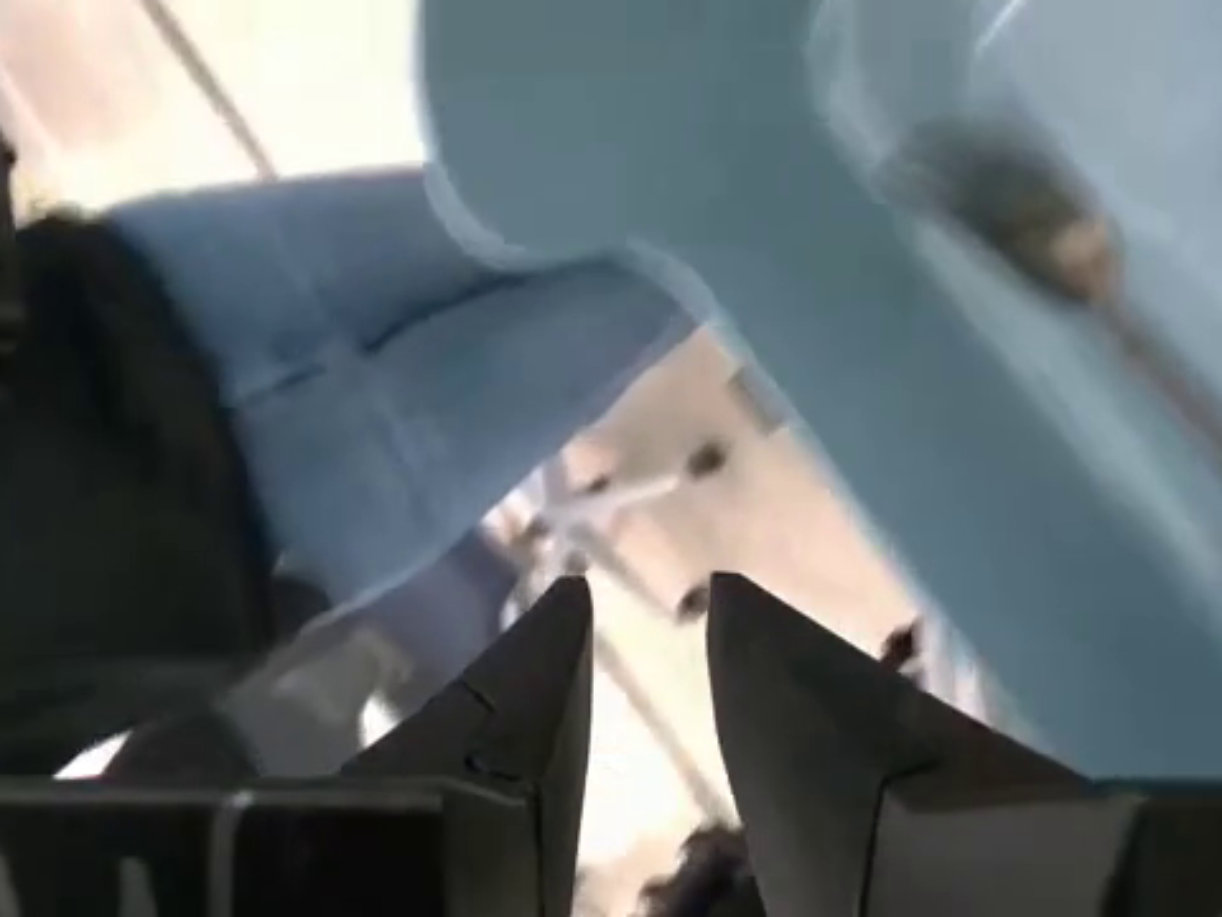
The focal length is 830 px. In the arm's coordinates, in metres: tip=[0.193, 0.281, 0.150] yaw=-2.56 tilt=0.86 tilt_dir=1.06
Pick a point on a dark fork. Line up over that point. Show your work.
Dark fork: at (1149, 360)
Going straight down, the gripper lands at: (1105, 243)
Gap right in the image ≈ 0.019 m
Gap up in the image ≈ -0.023 m
Image right, in the arm's axes = (cos(yaw), sin(yaw)) = (cos(-2.56), sin(-2.56)) = (-0.836, -0.549)
Image up, in the arm's axes = (-sin(yaw), cos(yaw)) = (0.549, -0.836)
Move = gap right × image right + gap up × image up = 0.019 × (-0.836, -0.549) + (-0.023) × (0.549, -0.836) = (-0.029, 0.009) m
New position = tip + move = (0.193, 0.281) + (-0.029, 0.009) = (0.164, 0.290) m
Distance to move = √((-0.029)² + 0.009²) = 0.030 m
Lined up before the move (within 0.02 m)? 0.030 ≥ 0.02, so no
